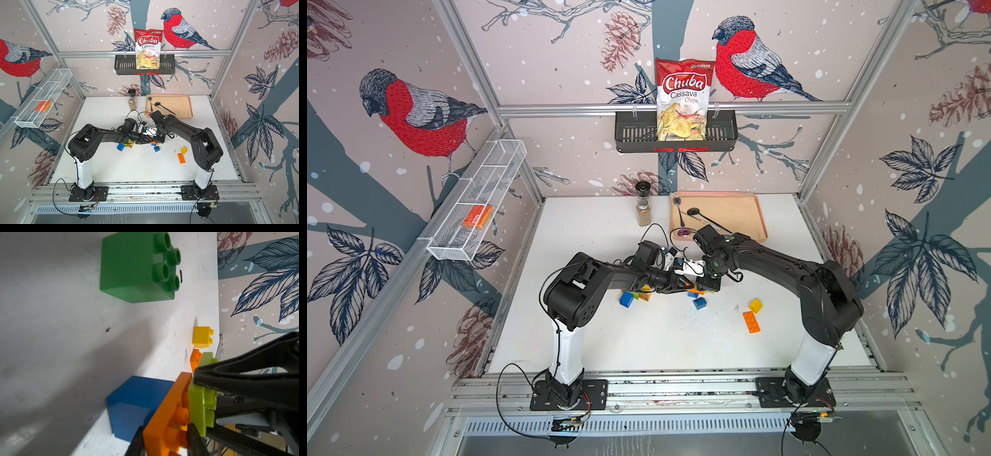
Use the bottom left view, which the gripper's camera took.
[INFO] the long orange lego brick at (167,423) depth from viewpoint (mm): 76
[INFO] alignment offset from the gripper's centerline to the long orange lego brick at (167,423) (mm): 1 right; 21 up
